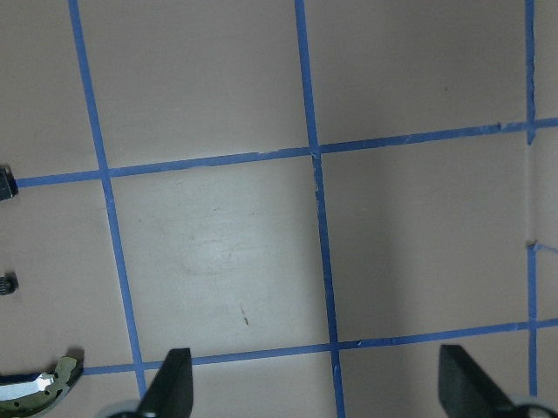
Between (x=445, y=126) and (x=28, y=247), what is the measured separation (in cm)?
50.2

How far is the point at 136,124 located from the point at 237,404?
0.362 metres

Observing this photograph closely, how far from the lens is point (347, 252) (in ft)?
1.563

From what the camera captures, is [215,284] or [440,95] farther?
[215,284]

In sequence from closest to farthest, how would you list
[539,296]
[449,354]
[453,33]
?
[449,354] → [453,33] → [539,296]

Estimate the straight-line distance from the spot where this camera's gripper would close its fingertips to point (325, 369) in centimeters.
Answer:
37.1

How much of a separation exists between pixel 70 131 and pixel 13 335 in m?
0.262

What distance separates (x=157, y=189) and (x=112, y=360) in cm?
22.3

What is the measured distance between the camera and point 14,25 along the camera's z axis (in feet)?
1.425

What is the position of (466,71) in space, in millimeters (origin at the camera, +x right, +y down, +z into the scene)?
(202, -152, 442)

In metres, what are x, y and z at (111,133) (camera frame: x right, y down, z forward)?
(-0.191, -0.087, 0.454)

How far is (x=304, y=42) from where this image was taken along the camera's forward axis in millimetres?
437

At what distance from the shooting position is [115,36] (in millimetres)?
436

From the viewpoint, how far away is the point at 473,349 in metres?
0.496

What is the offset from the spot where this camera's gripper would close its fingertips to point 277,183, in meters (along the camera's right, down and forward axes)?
(-0.017, -0.089, 0.302)

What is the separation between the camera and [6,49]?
1.439 feet

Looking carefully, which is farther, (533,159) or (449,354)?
(533,159)

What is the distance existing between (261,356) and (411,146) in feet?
1.011

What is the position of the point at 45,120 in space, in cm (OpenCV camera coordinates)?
(-26.3, -10.1, 45.1)

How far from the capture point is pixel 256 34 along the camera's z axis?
43.6 centimetres

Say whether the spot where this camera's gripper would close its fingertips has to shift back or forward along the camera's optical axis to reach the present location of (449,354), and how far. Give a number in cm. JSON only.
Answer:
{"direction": "back", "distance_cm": 2.4}

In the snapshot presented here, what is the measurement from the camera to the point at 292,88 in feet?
1.461

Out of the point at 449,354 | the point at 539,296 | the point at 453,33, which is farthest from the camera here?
the point at 539,296

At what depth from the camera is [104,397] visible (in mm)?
507

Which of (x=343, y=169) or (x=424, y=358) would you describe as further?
(x=424, y=358)

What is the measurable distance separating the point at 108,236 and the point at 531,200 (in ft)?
1.615

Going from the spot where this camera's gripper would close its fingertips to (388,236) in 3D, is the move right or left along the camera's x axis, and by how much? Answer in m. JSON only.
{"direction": "right", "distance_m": 0.113}
